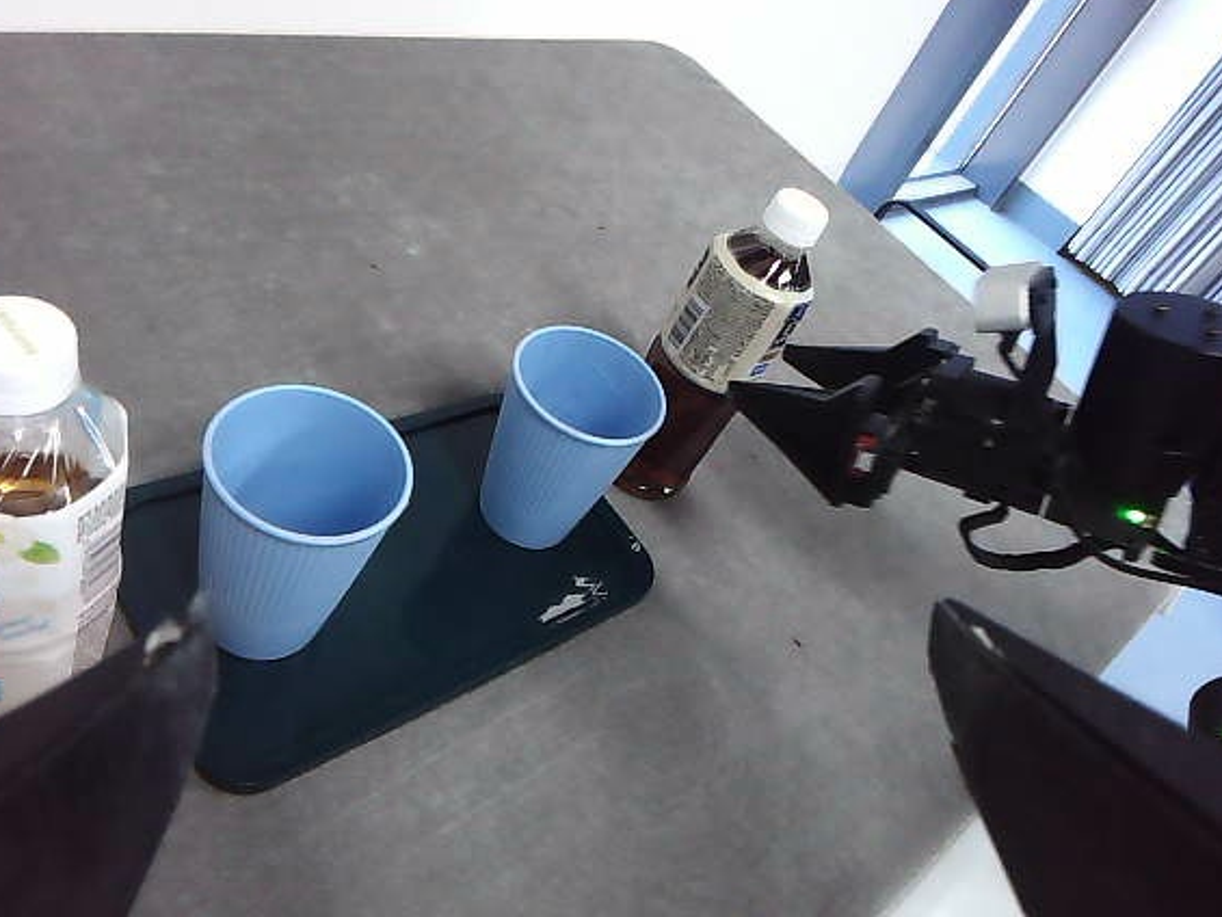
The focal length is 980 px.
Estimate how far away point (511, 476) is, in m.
0.511
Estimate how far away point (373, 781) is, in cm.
42.8
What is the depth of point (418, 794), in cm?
43.1
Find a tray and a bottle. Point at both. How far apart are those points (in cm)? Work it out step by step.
Tray: at (450, 604), depth ≈ 50.3 cm
Bottle: at (747, 295), depth ≈ 49.6 cm
Offset in the image plane ≈ 21.8 cm
Depth offset = 50.3 - 49.6 = 0.7 cm
Distance = sqrt(offset in the image plane^2 + depth offset^2) = sqrt(21.8^2 + 0.7^2) = 21.8 cm
